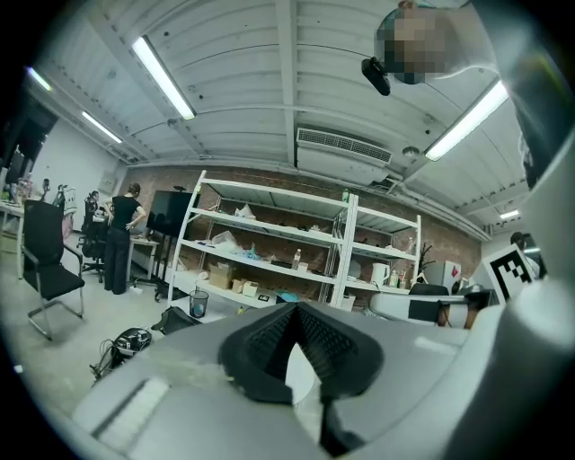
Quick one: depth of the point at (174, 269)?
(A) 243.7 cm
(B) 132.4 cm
B

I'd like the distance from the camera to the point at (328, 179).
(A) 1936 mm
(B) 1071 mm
A

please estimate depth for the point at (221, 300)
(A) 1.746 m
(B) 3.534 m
A

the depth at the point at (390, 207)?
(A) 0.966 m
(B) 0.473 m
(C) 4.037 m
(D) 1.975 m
D

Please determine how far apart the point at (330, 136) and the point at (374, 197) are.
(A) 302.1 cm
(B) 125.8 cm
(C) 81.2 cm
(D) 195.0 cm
B

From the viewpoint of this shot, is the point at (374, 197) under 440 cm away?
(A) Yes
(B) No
A

